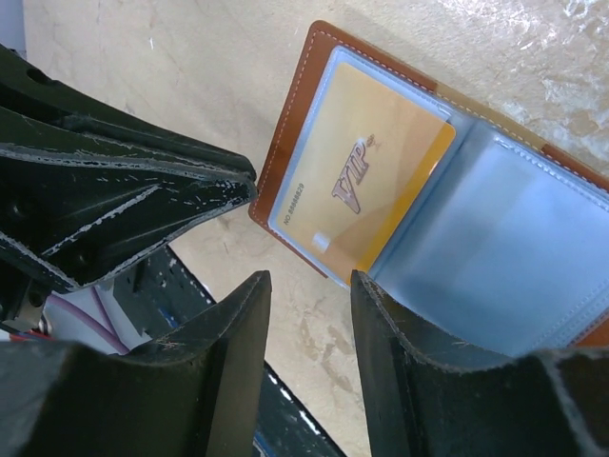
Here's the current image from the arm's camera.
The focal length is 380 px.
closer one? the spot at pixel (153, 54) / the holder at (293, 120)
holder at (293, 120)
What's the depth to the spot at pixel (344, 101), in centimeters? Digits only.
15.3
Measure the spot at pixel (503, 178) to the holder at (293, 120), straight line. [centimeters] Digits only.
9.4
hey which is further back, the spot at pixel (422, 65) or the spot at pixel (503, 178)
spot at pixel (422, 65)
The spot at pixel (433, 84) or the spot at pixel (556, 321), which one's closer?
spot at pixel (556, 321)
Next, the distance between the spot at pixel (433, 84) and the spot at pixel (347, 19). [centimeters] Digits only.
5.3
Less than 20 cm from the camera: is that where the spot at pixel (347, 19) is? (Y/N)
Y
